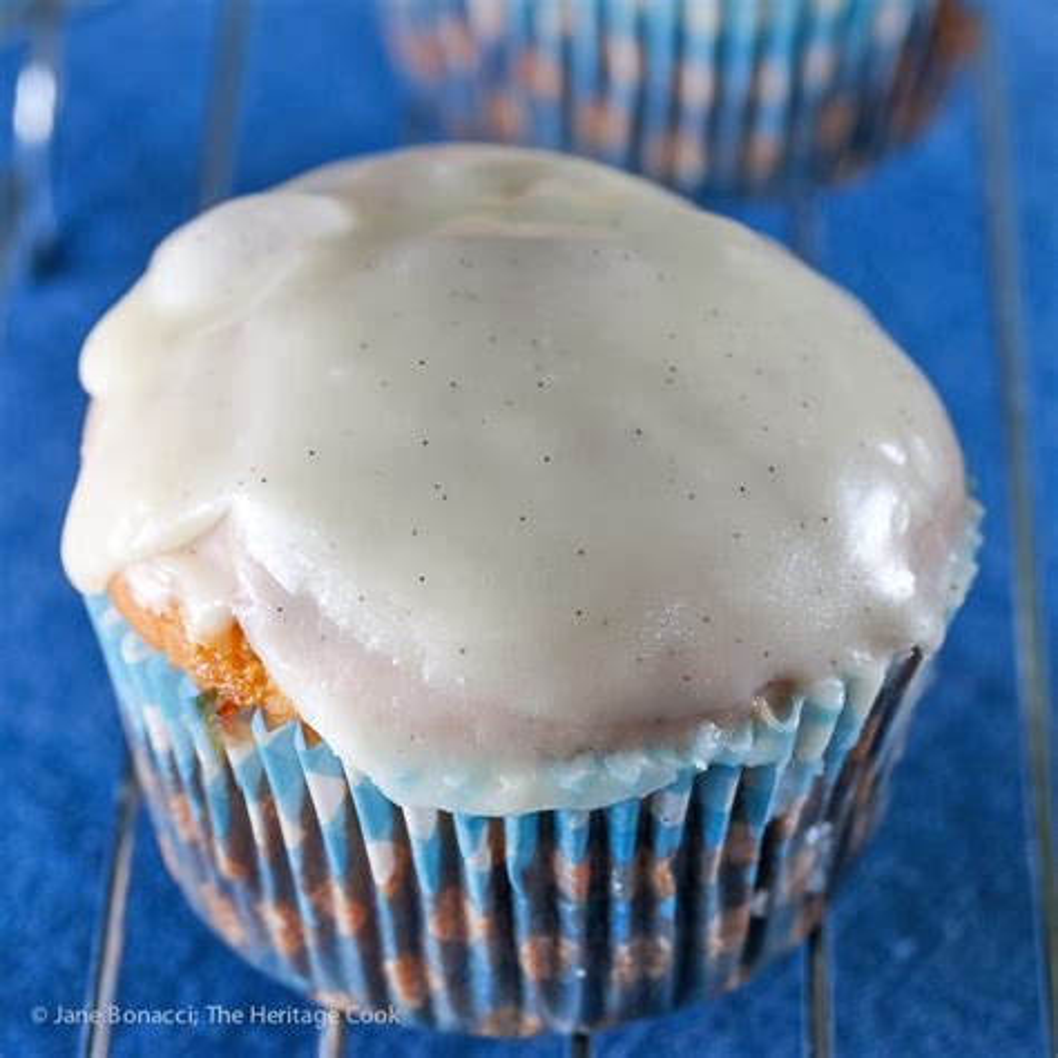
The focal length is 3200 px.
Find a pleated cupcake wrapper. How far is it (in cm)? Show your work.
Pixel: (498, 873)
Edge pixels: (164, 847), (833, 880)
Size in pixels = √((833 - 164)² + (880 - 847)²) = 670 px
Actual size ≈ 5.5 cm
Depth = focal length × actual size / size in pixels = 3200 × 5.5 / 670 = 26.3 cm
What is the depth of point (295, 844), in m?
0.260
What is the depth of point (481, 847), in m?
0.252
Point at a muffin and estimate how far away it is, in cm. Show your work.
Pixel: (505, 583)
Edge pixels: (204, 215), (800, 938)
Size in pixels = √((800 - 204)² + (938 - 215)²) = 937 px
Actual size ≈ 7.4 cm
Depth = focal length × actual size / size in pixels = 3200 × 7.4 / 937 = 25.3 cm
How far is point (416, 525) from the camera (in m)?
0.244
